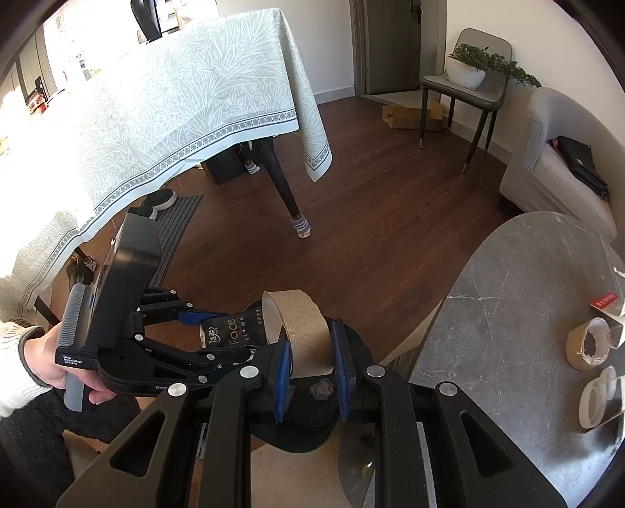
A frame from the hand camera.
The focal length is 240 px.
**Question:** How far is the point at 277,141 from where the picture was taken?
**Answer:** ~1.335 metres.

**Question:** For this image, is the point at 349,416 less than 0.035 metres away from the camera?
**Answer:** No.

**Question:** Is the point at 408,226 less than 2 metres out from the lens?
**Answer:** Yes.

